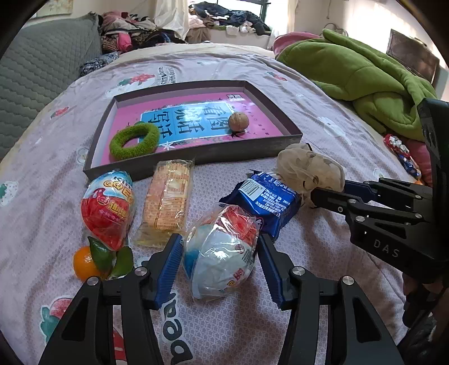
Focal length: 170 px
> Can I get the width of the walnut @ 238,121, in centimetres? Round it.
3
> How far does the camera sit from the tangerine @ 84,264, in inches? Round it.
4
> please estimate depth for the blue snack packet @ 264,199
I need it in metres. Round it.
0.15
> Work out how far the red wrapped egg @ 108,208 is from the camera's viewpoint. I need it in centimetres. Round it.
12
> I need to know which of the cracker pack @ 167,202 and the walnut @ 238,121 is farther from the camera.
walnut
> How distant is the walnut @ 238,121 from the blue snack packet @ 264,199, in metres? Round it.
0.14
